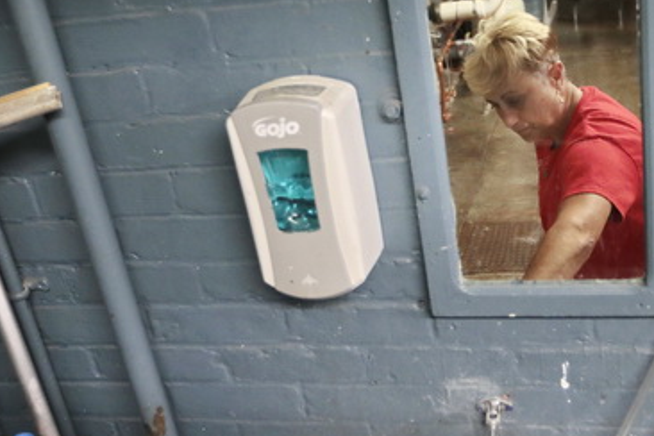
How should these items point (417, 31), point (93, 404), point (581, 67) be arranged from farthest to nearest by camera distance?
point (93, 404)
point (581, 67)
point (417, 31)

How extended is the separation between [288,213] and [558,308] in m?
0.42

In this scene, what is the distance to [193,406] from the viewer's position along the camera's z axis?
148 centimetres

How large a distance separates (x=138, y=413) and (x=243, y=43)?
74 cm

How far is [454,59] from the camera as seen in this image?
50.7 inches

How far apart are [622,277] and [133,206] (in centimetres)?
79

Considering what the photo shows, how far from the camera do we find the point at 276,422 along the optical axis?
4.71ft

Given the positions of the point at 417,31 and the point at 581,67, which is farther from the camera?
the point at 581,67

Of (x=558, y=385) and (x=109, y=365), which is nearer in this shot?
(x=558, y=385)

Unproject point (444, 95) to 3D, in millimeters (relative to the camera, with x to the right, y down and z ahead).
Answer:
(191, -199, 1258)

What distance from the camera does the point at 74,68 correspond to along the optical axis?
127 cm

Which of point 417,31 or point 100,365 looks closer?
point 417,31

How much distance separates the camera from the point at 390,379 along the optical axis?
132 cm

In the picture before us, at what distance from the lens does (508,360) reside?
1228mm

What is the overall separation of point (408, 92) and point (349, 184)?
0.16 metres

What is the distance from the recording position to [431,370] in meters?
1.28

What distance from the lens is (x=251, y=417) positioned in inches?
57.0

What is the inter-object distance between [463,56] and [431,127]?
24 cm

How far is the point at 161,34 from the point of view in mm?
1205

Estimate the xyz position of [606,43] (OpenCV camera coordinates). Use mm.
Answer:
(448, -281, 1197)

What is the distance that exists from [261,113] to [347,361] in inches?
18.9

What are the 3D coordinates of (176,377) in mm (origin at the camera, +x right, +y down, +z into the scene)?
(-257, 282, 1462)

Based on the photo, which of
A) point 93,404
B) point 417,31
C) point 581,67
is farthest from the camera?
point 93,404
